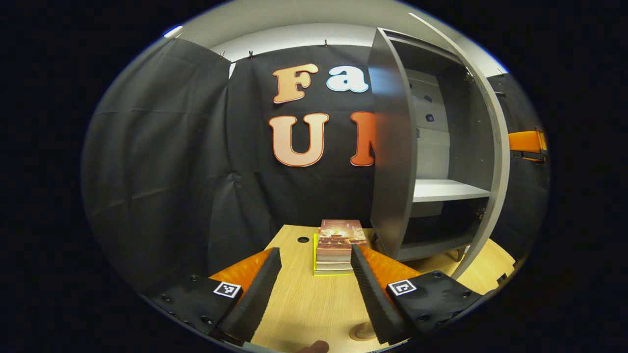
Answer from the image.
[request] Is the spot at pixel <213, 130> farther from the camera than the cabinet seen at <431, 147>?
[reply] yes
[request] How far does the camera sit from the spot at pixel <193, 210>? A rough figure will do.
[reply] ~58 cm
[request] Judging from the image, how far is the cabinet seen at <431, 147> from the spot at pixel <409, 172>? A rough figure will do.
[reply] ~41 cm
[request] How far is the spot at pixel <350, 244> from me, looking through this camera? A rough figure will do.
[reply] ~48 cm
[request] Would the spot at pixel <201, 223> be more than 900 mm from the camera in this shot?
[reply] no
